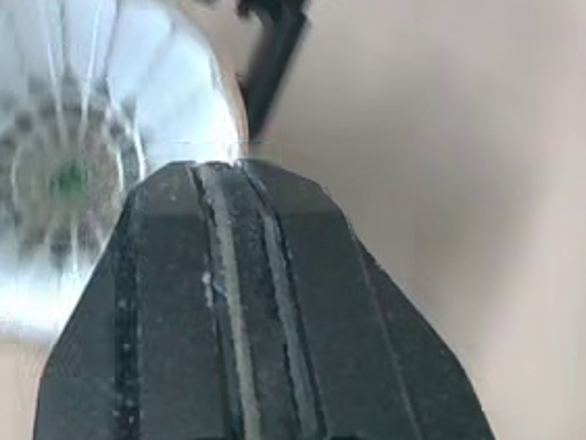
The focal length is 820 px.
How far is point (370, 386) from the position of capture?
65mm

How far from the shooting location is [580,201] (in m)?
0.331

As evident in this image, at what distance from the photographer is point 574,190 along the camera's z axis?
33.2 cm

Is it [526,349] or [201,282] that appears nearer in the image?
[201,282]

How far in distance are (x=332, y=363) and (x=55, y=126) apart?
14.2 centimetres

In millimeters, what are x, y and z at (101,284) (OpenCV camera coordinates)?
(-16, 6, 70)

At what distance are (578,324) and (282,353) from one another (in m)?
0.262

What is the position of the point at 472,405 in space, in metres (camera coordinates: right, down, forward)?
(0.013, 0.014, 0.068)

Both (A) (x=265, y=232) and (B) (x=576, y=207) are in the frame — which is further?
(B) (x=576, y=207)

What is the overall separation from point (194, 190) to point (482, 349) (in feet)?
0.758

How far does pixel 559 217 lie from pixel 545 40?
0.280ft

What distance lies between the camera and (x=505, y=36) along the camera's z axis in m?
0.360

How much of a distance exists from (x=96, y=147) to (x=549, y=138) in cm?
20.9

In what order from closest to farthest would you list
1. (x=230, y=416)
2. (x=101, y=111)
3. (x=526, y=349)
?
(x=230, y=416)
(x=101, y=111)
(x=526, y=349)

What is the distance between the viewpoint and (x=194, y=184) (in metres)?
0.078

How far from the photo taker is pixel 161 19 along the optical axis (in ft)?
0.588

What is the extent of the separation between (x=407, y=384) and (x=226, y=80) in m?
0.125

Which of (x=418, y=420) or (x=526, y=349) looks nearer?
(x=418, y=420)

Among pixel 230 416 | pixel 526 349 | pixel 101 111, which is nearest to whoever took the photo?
pixel 230 416

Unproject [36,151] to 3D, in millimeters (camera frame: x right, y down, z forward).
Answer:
(-61, -16, 190)

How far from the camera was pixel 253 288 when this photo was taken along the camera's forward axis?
68 mm

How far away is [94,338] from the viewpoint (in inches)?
2.58

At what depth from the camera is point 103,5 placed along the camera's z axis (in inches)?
6.98
